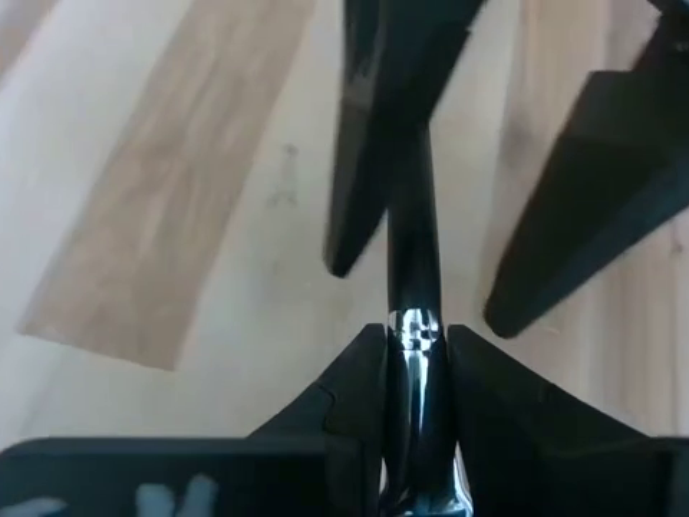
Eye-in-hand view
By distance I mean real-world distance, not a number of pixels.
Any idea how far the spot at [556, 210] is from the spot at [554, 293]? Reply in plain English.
It comes to 1.7 cm.

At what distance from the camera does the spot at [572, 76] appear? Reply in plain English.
Around 19.6 cm.

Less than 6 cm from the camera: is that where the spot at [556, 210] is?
no

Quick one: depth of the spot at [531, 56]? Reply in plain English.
About 19.7 cm from the camera.

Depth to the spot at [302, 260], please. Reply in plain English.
About 15.3 cm from the camera.

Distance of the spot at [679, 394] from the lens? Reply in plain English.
15.1 cm.

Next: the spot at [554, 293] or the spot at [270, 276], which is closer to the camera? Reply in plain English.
It looks like the spot at [554, 293] is nearer.

